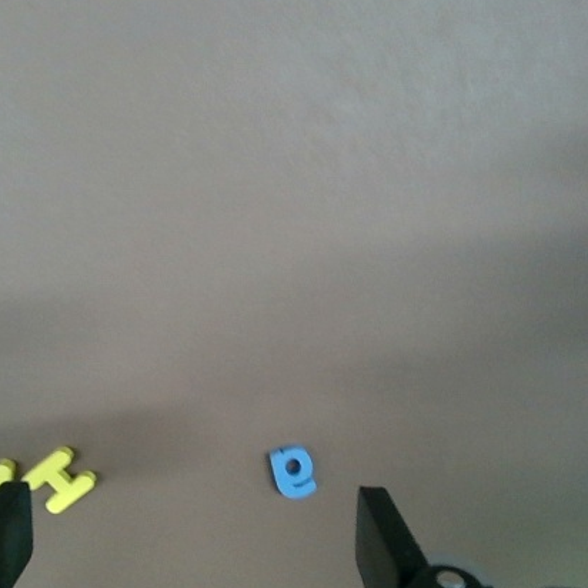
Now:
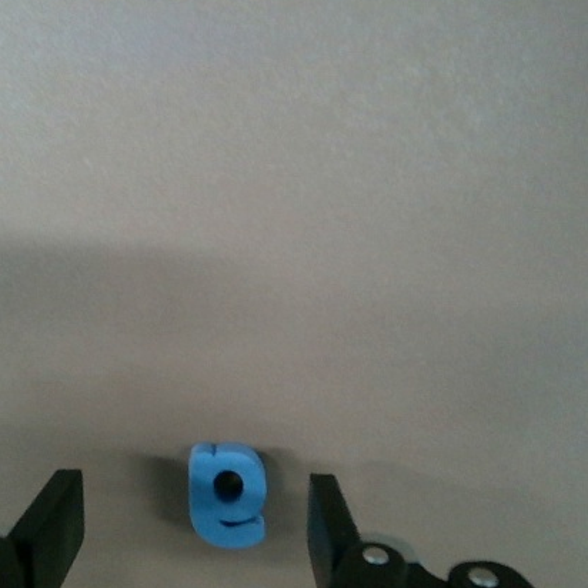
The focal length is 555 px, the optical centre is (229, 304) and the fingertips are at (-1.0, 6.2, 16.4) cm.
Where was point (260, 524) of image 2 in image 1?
[313, 482]
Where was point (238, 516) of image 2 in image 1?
[301, 480]
